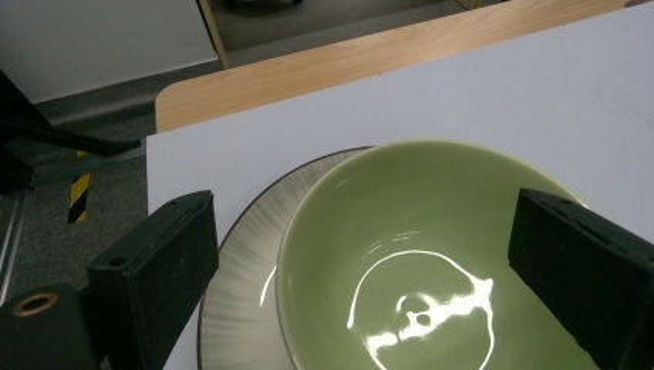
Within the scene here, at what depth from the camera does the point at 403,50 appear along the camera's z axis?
35.2cm

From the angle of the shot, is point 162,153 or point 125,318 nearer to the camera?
point 125,318

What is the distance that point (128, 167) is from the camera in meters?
1.10

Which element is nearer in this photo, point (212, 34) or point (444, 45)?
point (444, 45)

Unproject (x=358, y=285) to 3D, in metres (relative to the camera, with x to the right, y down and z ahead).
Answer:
(0.016, 0.053, 0.176)

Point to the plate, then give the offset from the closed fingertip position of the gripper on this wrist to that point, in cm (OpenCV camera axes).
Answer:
(247, 255), offset (-5.2, 3.0, 6.4)

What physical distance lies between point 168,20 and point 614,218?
4.187 feet

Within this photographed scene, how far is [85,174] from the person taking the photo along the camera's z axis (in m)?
1.09

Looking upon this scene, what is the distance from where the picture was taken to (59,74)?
3.608ft

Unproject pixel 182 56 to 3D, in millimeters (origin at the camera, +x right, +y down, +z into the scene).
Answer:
(-529, -473, 1220)

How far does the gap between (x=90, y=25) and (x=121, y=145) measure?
0.38 m

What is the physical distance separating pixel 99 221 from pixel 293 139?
38.85 inches

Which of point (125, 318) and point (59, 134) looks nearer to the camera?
point (125, 318)

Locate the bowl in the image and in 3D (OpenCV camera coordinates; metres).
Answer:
(431, 255), at (0.055, 0.037, 0.178)

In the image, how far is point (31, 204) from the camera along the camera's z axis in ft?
3.39

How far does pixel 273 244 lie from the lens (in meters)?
0.19

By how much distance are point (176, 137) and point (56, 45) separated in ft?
3.71

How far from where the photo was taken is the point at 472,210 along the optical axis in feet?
0.52

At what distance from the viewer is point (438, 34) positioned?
36.6 centimetres
